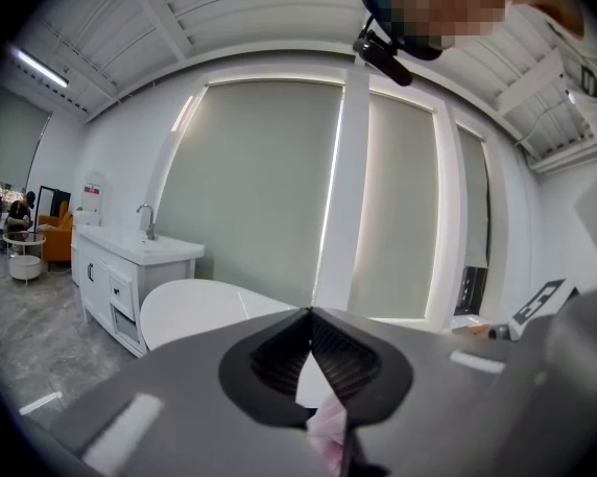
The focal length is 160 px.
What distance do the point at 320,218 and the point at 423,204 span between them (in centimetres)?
88.3

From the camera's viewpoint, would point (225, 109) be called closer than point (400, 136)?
No

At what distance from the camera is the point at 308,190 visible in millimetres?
1121

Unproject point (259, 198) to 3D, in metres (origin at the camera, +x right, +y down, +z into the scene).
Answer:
(-0.296, -0.296, 1.149)

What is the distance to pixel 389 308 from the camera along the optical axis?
1.077 m

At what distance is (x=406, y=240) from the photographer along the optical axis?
1.070 metres

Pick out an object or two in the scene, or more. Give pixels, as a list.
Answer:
- white vanity cabinet [130,270]

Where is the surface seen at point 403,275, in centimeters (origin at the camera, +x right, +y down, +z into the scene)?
(82.0, 29.7, 107.1)

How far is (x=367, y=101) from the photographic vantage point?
0.967 m

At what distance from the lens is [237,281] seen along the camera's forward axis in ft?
3.784

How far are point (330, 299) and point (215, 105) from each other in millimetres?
2035

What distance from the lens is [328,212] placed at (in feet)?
3.230

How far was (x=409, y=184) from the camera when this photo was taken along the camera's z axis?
3.503ft

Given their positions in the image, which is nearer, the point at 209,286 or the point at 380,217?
the point at 209,286

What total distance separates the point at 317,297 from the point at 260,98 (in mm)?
1778

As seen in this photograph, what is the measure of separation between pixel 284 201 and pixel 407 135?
4.182ft

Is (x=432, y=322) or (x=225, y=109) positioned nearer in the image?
(x=432, y=322)

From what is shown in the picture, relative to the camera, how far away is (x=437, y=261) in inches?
40.05
